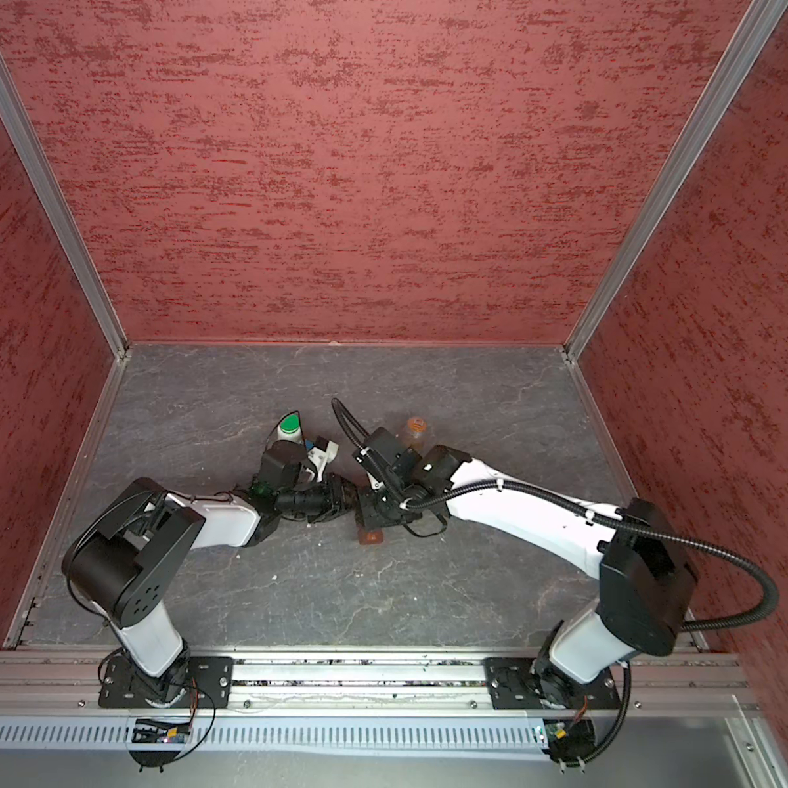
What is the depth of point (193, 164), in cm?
90.5
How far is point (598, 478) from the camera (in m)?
1.00
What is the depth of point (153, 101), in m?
0.82
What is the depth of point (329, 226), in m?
1.00
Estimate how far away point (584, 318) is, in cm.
118.3
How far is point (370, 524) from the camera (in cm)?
74.0
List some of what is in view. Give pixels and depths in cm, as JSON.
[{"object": "white slotted cable duct", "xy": [525, 733], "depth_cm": 72.3}, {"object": "aluminium front rail", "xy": [0, 684], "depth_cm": 78.0}]
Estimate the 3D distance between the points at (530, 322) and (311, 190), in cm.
65.2
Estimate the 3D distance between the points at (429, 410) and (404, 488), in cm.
51.6
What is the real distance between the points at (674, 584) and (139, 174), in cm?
103.7
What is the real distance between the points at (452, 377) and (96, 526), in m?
0.89
